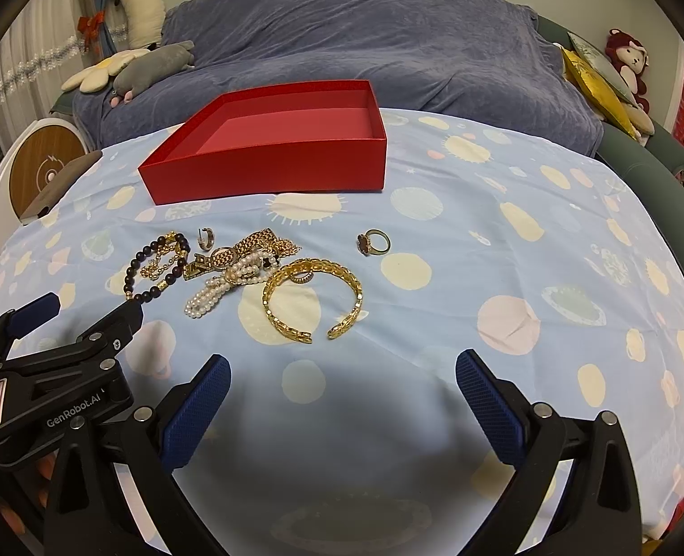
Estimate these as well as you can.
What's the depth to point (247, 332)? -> About 155mm
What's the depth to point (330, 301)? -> About 169mm
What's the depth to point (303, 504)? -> About 97mm
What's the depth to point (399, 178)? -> About 251mm
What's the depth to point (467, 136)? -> About 329mm
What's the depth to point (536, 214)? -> About 222mm
